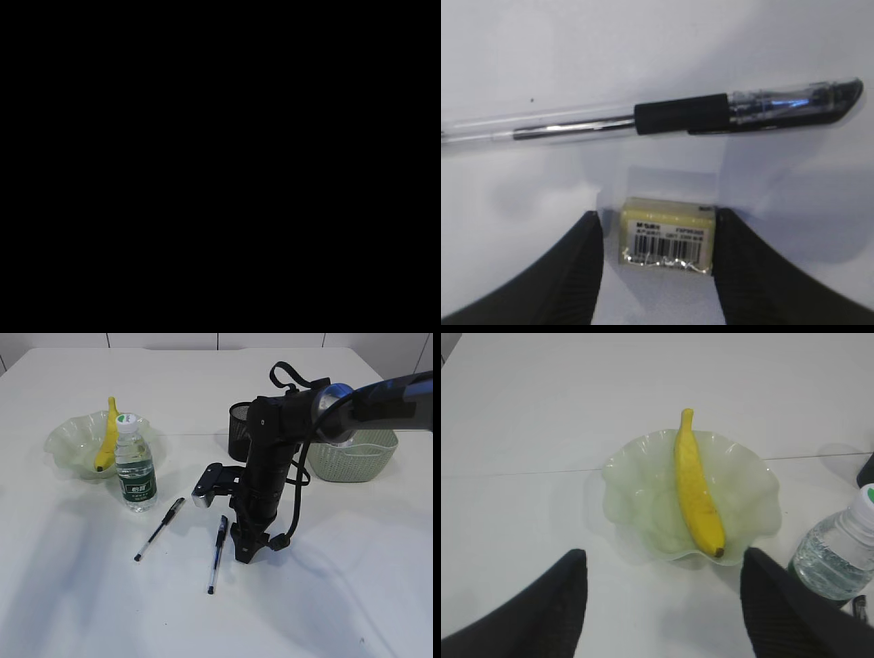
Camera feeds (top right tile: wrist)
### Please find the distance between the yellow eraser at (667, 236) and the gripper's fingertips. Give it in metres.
0.015 m.

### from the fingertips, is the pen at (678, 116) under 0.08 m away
Yes.

